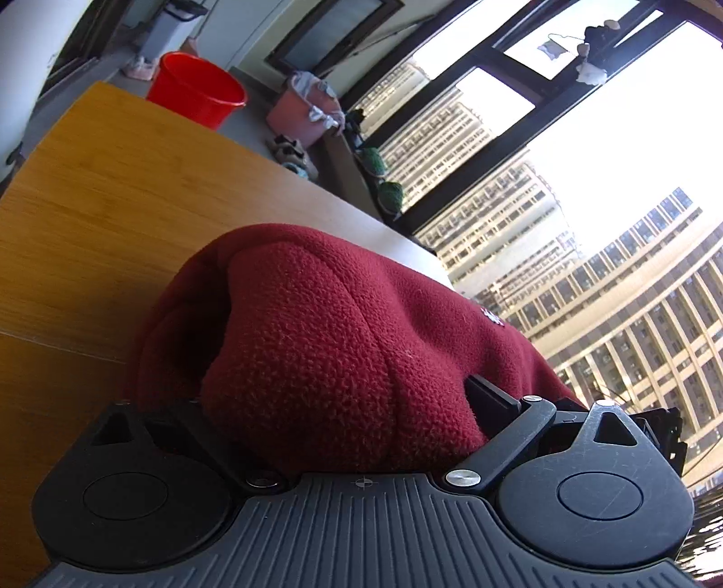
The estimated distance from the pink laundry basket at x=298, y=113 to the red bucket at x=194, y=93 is 1.02 m.
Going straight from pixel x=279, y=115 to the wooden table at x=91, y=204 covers 1.86 m.
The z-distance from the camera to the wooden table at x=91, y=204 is 0.15 m.
